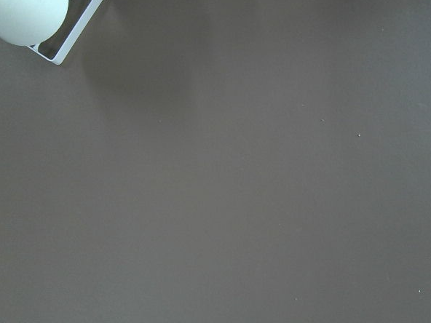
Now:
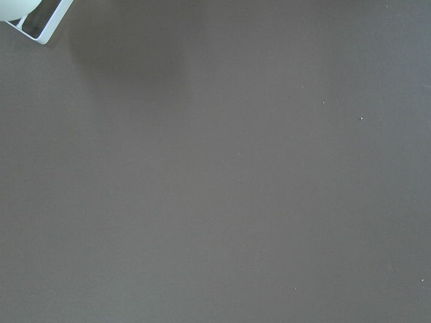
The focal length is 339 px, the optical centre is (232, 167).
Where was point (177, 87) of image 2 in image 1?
[184, 105]
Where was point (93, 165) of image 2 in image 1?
[103, 179]
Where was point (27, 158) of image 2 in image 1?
[40, 173]
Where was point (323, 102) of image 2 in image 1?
[323, 119]
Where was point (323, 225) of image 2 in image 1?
[323, 238]
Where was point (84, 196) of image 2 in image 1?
[94, 208]
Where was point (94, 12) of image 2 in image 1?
[106, 34]
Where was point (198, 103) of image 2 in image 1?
[204, 121]
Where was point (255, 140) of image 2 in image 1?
[257, 156]
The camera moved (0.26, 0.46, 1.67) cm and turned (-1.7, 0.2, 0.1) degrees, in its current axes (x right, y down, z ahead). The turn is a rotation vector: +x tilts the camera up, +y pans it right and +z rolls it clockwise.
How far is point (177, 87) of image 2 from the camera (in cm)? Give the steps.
In image 1: (184, 105)
Lens distortion: small
Without the rotation = (184, 105) rotated by (1.7, -0.2, -0.1) degrees = (182, 95)
Parallax in y = 95 - 87 = 8 px, too small to triangulate
Estimated depth ≈ 34.7 cm
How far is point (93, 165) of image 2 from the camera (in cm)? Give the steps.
In image 1: (103, 179)
Lens distortion: small
Without the rotation = (103, 179) rotated by (1.7, -0.2, -0.1) degrees = (102, 169)
Parallax in x = 102 - 93 = 9 px, too small to triangulate
Estimated depth ≈ 35.3 cm
